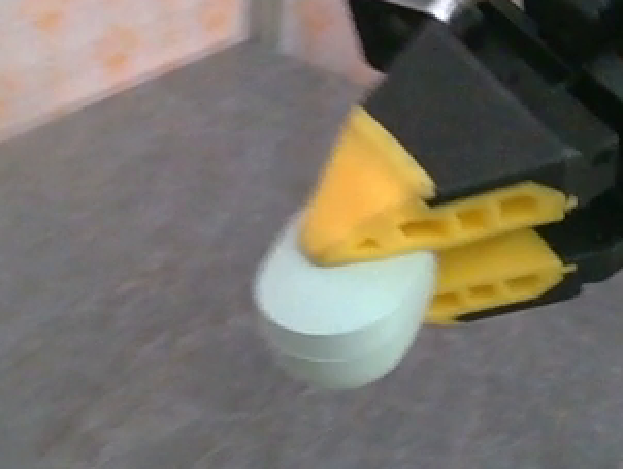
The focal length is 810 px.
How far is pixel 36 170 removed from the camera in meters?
0.654

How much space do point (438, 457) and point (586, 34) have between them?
1.018ft

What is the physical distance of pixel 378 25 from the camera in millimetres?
273

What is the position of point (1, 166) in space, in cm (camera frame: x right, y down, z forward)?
(-25.3, -5.6, 65.6)

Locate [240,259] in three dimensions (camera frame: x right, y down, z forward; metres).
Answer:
(-0.051, 0.017, 0.580)

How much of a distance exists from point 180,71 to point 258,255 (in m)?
0.312

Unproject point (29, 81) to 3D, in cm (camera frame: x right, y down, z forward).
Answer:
(-24.7, -13.4, 70.5)

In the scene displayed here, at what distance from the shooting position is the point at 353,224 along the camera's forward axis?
0.651 feet

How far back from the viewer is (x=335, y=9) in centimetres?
86.6

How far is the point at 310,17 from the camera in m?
0.891

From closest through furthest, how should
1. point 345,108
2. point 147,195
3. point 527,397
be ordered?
point 527,397
point 147,195
point 345,108

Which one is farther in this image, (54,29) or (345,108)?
(345,108)

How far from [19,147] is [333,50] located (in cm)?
36.7

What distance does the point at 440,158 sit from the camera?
196 mm

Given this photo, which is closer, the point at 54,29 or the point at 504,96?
the point at 504,96

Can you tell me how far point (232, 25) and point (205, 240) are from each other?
1.253ft

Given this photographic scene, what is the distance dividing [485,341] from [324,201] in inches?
13.77

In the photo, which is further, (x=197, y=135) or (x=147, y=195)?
(x=197, y=135)

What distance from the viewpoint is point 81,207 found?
618mm

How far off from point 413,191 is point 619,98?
0.053 meters

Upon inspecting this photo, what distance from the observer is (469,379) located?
1.649ft

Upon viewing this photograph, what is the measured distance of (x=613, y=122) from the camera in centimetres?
19.7

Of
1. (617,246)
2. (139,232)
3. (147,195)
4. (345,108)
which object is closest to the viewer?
(617,246)
